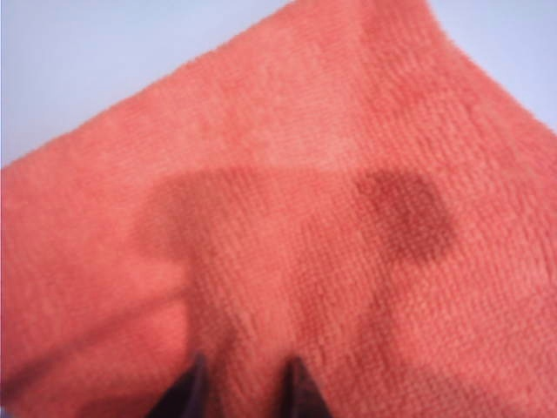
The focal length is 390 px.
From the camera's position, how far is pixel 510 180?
4.26 inches

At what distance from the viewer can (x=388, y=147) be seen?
0.11m

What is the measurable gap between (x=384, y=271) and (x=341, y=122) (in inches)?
1.73

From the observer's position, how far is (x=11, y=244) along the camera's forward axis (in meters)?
0.11

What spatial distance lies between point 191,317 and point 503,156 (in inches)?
3.73

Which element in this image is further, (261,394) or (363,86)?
(363,86)

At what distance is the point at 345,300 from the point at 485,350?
0.04 meters

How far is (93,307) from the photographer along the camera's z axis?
4.12 inches

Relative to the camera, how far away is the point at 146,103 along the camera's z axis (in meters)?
0.12

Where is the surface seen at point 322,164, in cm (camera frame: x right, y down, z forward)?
(1.1, -1.2, 11.2)

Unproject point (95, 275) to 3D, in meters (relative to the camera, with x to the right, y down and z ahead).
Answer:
(-0.051, 0.018, 0.107)

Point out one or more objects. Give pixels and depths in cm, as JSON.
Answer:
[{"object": "orange cloth", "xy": [278, 173], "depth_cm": 11.1}]

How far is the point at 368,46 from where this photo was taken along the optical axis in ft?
0.39

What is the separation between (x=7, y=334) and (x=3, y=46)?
10.1cm

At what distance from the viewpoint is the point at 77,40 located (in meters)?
0.14

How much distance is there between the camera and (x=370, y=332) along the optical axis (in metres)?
0.10
